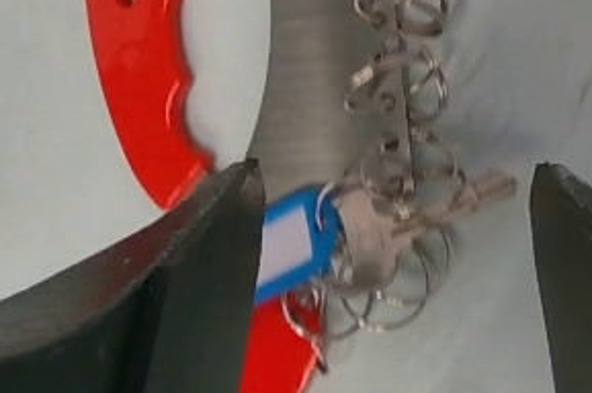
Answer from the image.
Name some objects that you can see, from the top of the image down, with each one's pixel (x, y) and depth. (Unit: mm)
- metal ring: [367, 93]; 199 mm
- metal ring: [449, 170]; 194 mm
- metal ring: [394, 185]; 198 mm
- key with blue tag: [302, 232]; 200 mm

